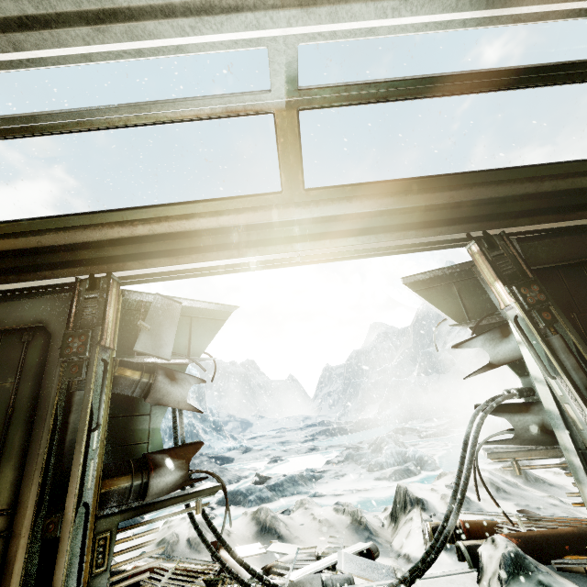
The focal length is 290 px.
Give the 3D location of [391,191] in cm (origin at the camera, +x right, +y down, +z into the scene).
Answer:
(85, -89, 255)

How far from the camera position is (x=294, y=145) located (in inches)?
93.1

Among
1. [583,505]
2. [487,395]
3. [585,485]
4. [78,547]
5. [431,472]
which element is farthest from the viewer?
[487,395]

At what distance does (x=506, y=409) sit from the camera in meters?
2.76

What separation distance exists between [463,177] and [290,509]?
7974 millimetres

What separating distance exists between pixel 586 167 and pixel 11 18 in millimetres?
4294

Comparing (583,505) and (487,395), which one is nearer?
(583,505)

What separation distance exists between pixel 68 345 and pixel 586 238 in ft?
15.0

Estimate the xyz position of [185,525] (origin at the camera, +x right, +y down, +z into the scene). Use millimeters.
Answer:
(-1594, 3424, 4340)

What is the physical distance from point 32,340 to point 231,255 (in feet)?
6.02

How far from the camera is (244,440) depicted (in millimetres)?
37750

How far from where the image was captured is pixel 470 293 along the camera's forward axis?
127 inches

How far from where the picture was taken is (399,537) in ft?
13.9

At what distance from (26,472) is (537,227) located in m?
4.68

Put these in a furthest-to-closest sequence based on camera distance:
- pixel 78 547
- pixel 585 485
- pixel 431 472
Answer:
pixel 431 472, pixel 585 485, pixel 78 547

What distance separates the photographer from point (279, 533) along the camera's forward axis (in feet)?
15.1

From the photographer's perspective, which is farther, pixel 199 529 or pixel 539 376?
pixel 199 529

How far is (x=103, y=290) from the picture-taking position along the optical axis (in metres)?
2.50

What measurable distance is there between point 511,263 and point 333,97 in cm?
203

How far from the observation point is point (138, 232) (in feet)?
8.31

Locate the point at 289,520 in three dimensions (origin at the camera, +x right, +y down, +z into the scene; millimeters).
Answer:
(-72, 3958, 5117)

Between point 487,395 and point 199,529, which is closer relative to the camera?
point 199,529

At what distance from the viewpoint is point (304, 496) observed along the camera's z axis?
994 centimetres
